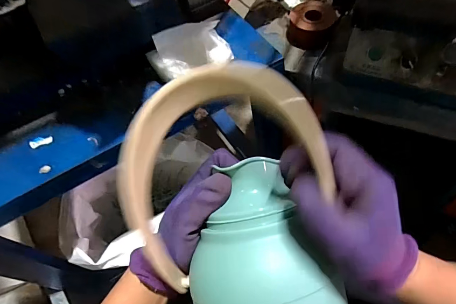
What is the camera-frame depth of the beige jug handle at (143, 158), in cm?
23.1
